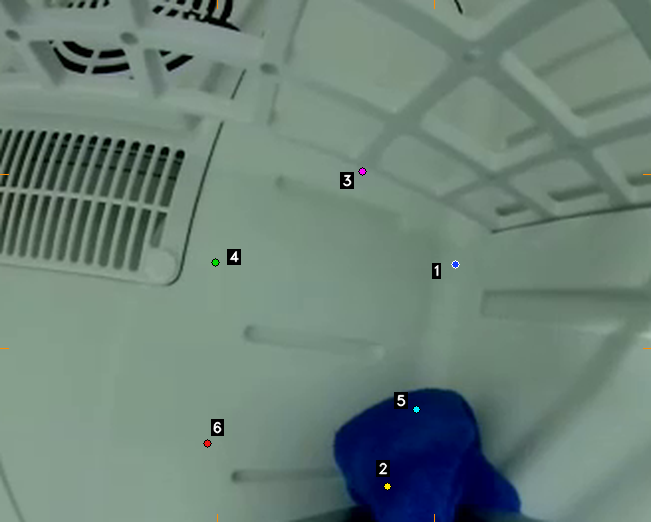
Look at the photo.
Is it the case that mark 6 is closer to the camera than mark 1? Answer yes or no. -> Yes.
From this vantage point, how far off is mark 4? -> 4.6 inches.
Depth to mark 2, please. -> 2.8 inches.
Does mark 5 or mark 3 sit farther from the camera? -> Mark 3.
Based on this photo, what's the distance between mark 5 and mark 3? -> 4.0 inches.
